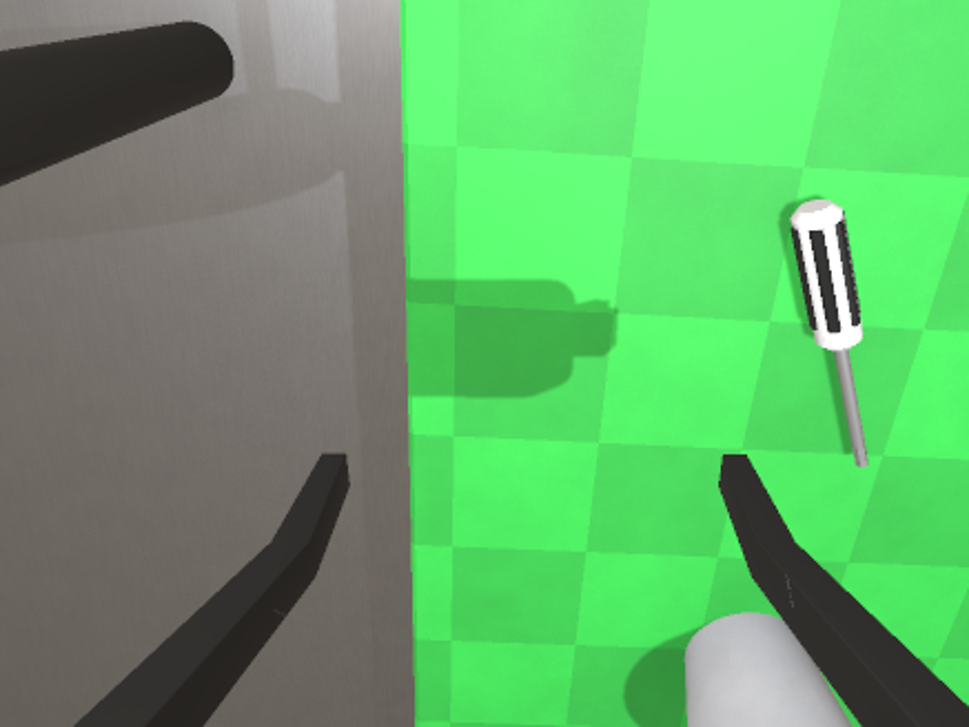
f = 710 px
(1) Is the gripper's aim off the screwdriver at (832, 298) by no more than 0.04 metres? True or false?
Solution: False
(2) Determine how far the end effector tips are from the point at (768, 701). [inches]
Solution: 7 inches
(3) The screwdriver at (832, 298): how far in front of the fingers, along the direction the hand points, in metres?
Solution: 0.08 metres
